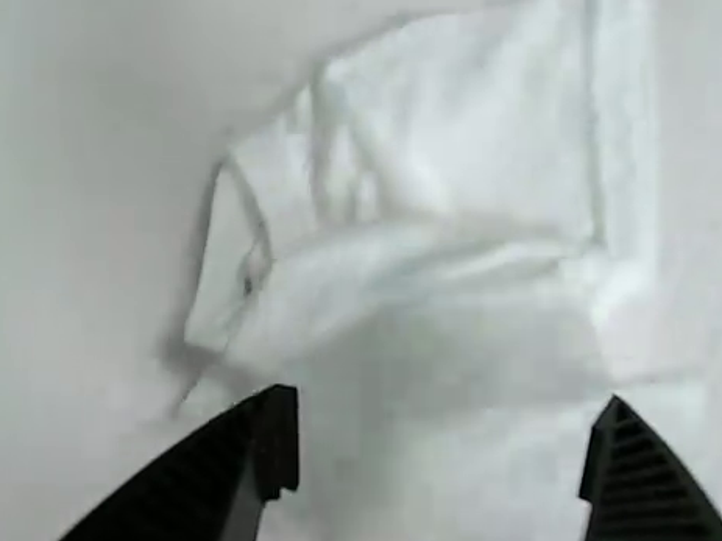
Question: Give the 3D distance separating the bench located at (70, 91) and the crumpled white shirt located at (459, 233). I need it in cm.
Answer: approximately 17.6 cm

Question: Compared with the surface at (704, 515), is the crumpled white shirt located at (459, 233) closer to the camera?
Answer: no

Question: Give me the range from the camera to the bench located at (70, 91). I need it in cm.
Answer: approximately 30.1 cm

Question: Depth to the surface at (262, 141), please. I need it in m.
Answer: approximately 0.286 m

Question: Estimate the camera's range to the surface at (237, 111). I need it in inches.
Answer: approximately 11.3 in

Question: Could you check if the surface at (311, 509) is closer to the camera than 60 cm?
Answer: yes

